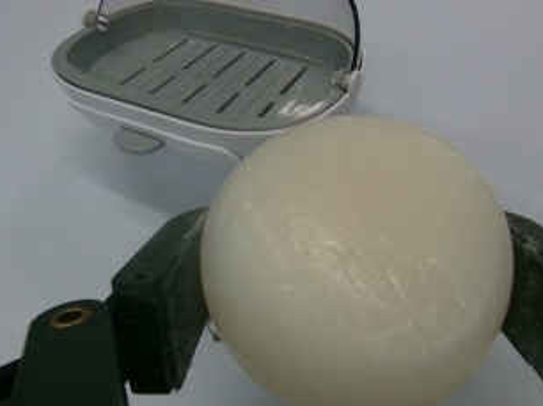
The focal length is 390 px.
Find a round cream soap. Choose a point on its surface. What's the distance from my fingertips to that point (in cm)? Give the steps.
Where the fingertips would meet: pixel (345, 234), depth ~ 11.2 cm
Round cream soap: pixel (355, 245), depth ~ 7.0 cm
Forward = object depth - fingertip depth = 7.0 - 11.2 = -4.2 cm
Right of the fingertips ~ -0.1 cm
Down from the fingertips ~ -0.1 cm
Straight-line distance = sqrt(forward**2 + right**2 + down**2) = sqrt((-4.2)**2 + (-0.1)**2 + (-0.1)**2) = 4.2 cm
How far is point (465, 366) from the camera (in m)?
0.067
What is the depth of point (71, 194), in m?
0.190
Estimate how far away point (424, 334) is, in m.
0.065
